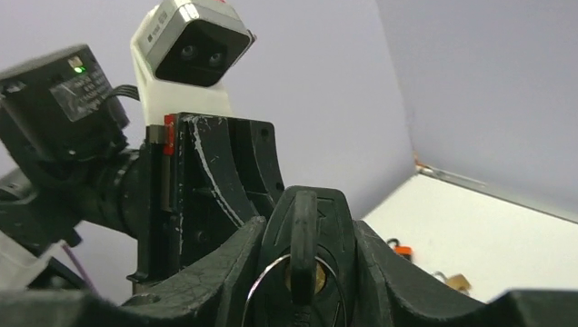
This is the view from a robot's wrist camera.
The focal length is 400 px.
The distance from the camera to point (545, 267) is 67.2 centimeters.
The distance from the camera to point (6, 129) is 24.1 centimeters.
The distance from the camera to point (534, 72) is 69.1 centimeters.
The distance from the camera to point (336, 160) is 94.7 centimeters.
The distance from the camera to point (362, 323) is 10.5 centimeters.
